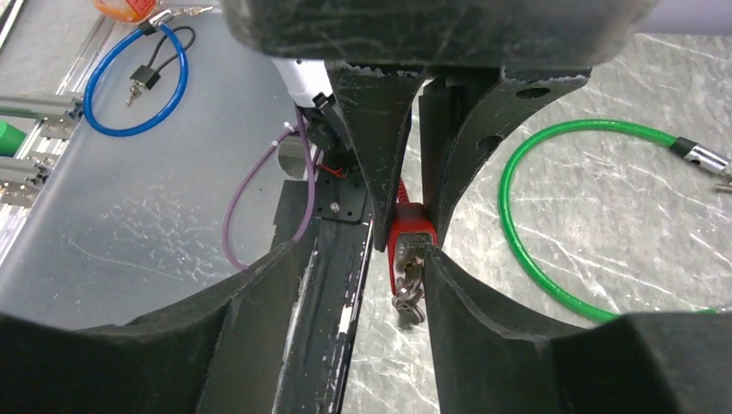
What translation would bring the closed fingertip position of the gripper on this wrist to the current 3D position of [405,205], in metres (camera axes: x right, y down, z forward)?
(0.020, -0.019, 0.015)

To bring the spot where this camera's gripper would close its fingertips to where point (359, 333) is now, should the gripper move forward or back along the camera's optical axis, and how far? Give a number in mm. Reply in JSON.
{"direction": "forward", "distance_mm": 281}

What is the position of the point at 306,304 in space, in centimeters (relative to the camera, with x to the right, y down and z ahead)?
(-7.9, 11.8, 44.7)

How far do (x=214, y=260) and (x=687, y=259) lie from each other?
0.564 m

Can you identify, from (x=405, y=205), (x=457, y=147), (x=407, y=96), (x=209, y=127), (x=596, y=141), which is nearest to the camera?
(x=407, y=96)

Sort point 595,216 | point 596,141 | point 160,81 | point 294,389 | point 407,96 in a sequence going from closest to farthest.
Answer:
1. point 407,96
2. point 294,389
3. point 595,216
4. point 596,141
5. point 160,81

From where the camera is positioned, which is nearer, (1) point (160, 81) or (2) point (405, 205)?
(2) point (405, 205)

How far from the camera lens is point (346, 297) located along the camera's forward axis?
0.447 metres

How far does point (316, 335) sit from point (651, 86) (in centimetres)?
55.4

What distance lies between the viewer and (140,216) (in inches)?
20.46

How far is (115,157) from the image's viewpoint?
0.566m

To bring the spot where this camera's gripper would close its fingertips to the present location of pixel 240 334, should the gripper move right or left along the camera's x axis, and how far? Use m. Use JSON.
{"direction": "left", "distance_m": 0.025}

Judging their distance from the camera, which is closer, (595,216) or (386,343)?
(386,343)

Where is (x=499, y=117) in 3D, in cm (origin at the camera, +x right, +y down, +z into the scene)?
(3.5, -2.4, 10.3)

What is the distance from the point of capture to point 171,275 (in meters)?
0.480

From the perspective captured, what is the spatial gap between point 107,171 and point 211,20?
1.027 ft

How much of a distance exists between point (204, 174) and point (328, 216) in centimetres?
19.9

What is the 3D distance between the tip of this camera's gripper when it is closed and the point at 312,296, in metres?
0.321

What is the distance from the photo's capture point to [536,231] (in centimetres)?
45.2

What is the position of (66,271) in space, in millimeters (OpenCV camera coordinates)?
(-414, 89, 502)

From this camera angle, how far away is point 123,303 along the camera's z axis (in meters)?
0.473

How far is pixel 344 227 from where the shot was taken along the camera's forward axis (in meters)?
0.479

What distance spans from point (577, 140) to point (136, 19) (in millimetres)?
751

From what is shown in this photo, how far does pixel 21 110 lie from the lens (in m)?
0.609

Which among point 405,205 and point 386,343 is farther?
point 386,343

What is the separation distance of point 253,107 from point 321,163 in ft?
0.523

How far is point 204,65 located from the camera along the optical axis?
614 millimetres
